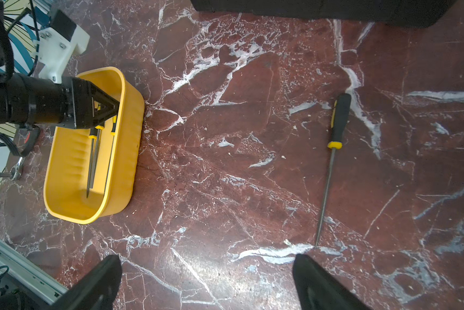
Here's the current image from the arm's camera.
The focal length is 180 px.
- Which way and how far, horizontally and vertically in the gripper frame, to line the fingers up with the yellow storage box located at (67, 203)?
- left by 10.4 in and down by 5.3 in
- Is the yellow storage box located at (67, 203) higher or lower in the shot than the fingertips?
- higher
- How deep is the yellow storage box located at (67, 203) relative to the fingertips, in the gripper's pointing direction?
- around 8.2 in
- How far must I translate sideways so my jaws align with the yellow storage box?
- left by 10.4 in
